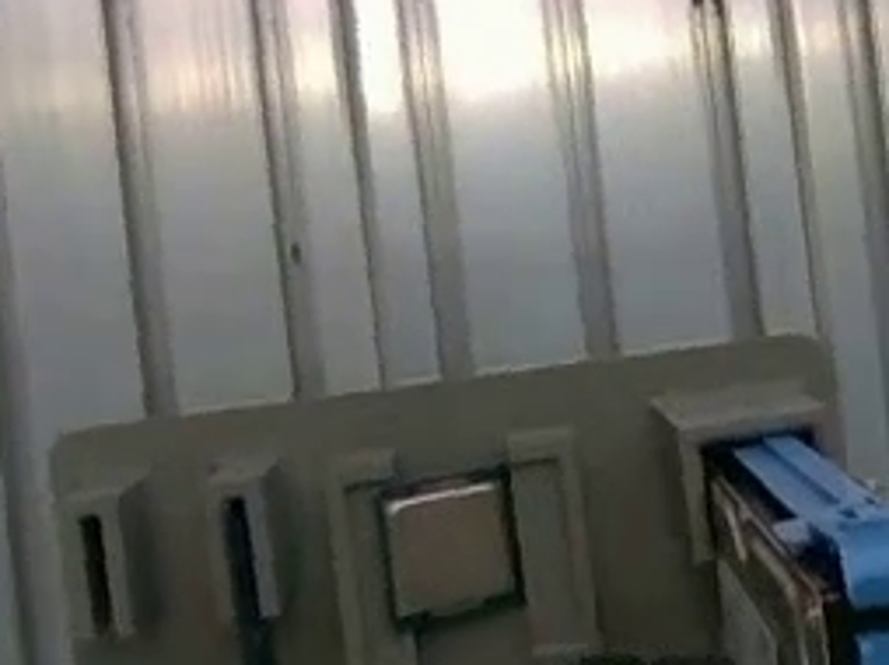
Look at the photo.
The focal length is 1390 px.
Depth to the holder at column 467, row 432, please. Give it in cm. Answer in a sentence. The camera's distance to the holder at column 467, row 432 comes out to 36.6 cm.
will need to grip the chip at column 446, row 547, how wide is it
Give it in cm. Answer in a sentence. The estimated width of the chip at column 446, row 547 is 3.2 cm.
What's the camera depth reading for the chip at column 446, row 547 (cm)? Answer in a sentence. The range from the camera to the chip at column 446, row 547 is 35.7 cm.
